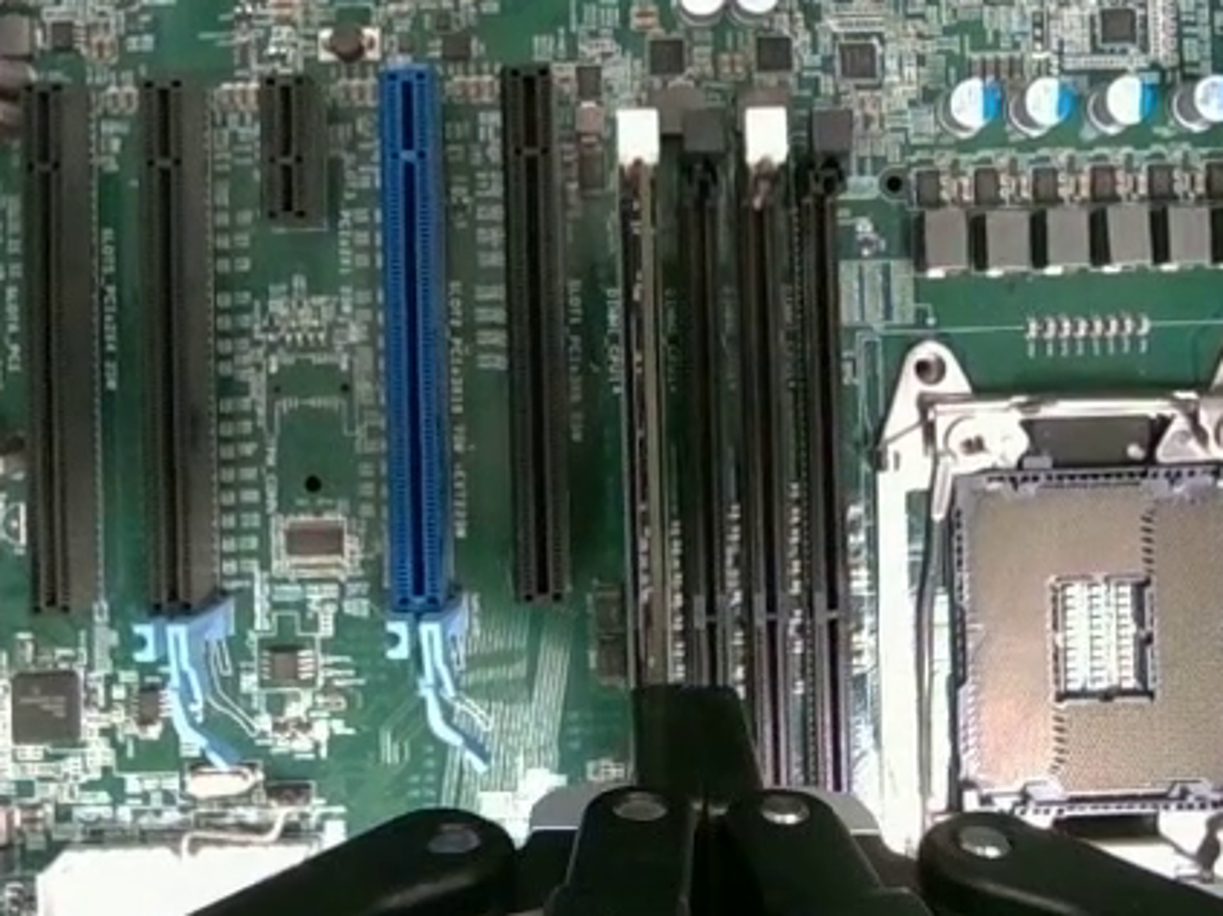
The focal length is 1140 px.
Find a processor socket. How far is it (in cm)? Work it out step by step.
Position in the image: (1108, 634)
Edges: (1090, 395), (1102, 811)
Span in pixels = sqrt((1102 - 1090)^2 + (811 - 395)^2) = 416 px
Actual span ≈ 7.1 cm
Distance from the camera = focal length * actual span / span in pixels = 1140 * 7.1 / 416 = 19.5 cm
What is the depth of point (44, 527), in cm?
19.0
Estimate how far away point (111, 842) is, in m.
0.20
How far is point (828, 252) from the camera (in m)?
0.20
